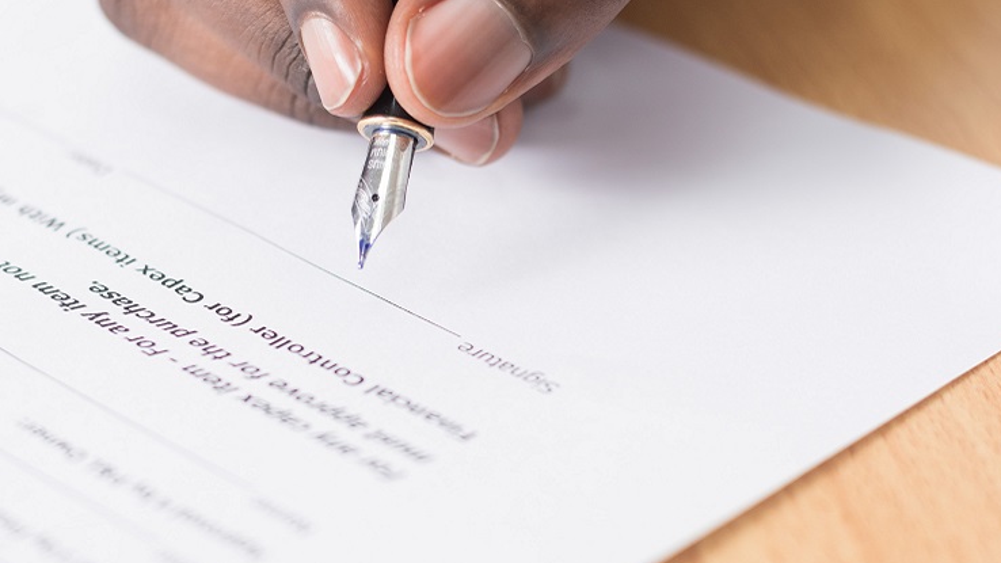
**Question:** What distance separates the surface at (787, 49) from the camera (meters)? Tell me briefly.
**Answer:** Depth: 0.335 m.

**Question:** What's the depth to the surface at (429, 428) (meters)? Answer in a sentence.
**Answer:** I'd estimate 0.244 m.

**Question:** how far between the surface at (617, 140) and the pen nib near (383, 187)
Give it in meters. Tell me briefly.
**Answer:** Best guess: 0.055 m.

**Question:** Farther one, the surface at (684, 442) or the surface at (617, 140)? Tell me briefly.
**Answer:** Looks like the surface at (617, 140).

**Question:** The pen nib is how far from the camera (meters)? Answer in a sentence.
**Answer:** The depth is 0.269 m.

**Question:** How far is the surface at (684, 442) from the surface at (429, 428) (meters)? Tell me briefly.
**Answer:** About 0.033 m apart.

